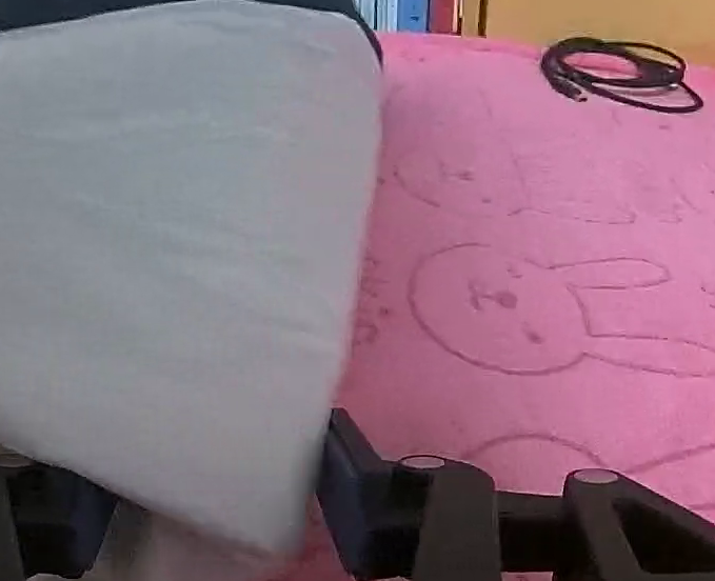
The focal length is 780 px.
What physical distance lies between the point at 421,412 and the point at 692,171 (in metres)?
0.24

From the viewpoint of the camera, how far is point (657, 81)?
47.6cm

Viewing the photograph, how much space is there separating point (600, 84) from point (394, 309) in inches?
11.97

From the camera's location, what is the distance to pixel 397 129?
0.38 m

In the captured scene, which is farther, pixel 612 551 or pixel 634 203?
pixel 634 203

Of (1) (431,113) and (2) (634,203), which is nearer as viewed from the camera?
(2) (634,203)

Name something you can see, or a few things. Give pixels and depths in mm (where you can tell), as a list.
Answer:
- garment (16,192)
- pink bunny-print blanket (679,318): 250 mm
- black cable (621,76)

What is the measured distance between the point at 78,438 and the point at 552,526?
63 mm

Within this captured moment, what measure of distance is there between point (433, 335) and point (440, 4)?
370 mm

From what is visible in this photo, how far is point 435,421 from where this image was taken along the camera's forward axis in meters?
0.20

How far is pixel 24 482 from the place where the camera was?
91mm

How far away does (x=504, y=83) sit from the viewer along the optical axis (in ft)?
1.55

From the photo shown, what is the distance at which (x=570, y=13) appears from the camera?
20.43 inches

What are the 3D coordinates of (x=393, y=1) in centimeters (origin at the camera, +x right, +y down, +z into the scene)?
(3.1, -21.0, 55.5)

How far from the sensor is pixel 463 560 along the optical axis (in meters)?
0.08

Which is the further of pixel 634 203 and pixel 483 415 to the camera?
pixel 634 203

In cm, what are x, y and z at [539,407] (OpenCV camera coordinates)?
(4.9, 3.1, 20.6)

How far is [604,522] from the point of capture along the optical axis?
8.4cm
